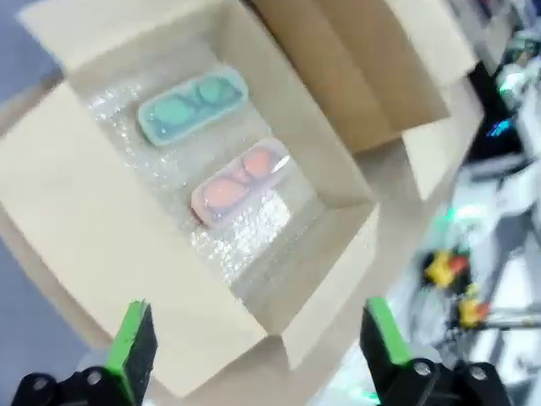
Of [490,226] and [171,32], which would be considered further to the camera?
[490,226]

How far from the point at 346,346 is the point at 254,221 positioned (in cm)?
26.9

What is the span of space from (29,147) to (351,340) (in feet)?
1.801

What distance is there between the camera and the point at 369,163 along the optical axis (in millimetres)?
671

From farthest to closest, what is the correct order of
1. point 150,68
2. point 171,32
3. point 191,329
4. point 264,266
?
point 264,266 → point 150,68 → point 171,32 → point 191,329

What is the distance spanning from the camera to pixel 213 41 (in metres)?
0.509

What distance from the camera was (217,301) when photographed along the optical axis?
374 mm

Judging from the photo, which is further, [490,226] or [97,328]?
[490,226]

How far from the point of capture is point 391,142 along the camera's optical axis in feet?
2.356

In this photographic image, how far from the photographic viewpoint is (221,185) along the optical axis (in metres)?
0.500

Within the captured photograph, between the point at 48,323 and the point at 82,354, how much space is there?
0.532 ft

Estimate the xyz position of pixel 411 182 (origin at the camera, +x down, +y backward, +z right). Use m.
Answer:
(-0.043, -0.735, 0.293)

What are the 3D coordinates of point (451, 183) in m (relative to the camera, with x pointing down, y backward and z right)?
(-0.048, -0.836, 0.442)

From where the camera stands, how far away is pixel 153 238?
352 millimetres

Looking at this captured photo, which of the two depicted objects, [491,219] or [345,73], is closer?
[345,73]

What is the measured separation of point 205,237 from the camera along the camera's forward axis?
1.568 ft

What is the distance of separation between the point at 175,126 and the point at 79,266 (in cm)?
20.7

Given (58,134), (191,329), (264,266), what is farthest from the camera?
(264,266)

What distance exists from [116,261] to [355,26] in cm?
41.7

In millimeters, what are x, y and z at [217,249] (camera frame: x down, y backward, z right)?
(61, -485, -70)

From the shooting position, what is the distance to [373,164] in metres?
0.675

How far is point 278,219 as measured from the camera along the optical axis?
0.544m

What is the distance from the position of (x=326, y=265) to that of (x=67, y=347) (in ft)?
3.554
